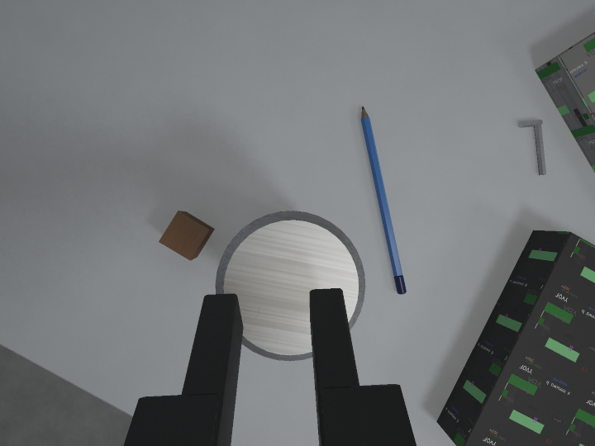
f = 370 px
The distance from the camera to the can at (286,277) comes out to 15.9 cm.
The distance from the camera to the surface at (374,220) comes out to 28.6 cm.
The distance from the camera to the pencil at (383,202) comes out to 28.0 cm.
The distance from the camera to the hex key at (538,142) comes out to 29.2 cm.
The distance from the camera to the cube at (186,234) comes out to 25.1 cm.
